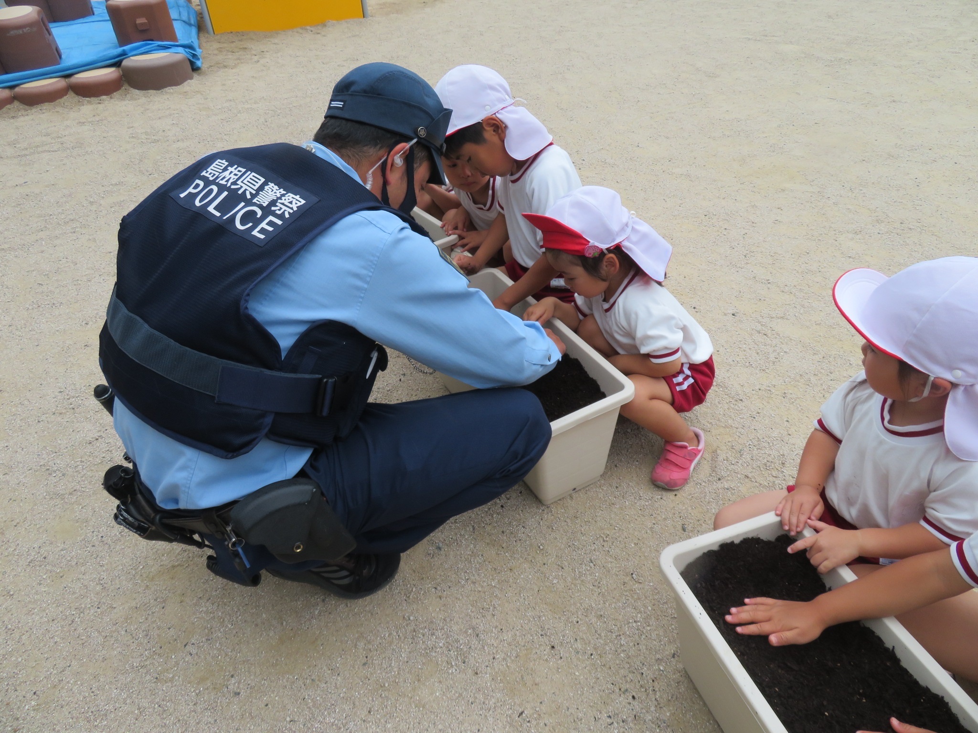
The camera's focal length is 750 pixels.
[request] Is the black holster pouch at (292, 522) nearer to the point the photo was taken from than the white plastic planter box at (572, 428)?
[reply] Yes.
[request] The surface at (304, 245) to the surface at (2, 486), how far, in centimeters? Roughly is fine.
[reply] 118 centimeters.
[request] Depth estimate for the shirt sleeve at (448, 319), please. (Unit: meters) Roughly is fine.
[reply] 1.20 meters.
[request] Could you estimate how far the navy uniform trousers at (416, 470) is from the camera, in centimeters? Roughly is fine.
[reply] 128 centimeters.
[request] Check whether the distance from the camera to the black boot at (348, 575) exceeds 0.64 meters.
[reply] Yes.
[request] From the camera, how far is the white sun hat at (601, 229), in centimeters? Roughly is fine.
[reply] 145 centimeters.
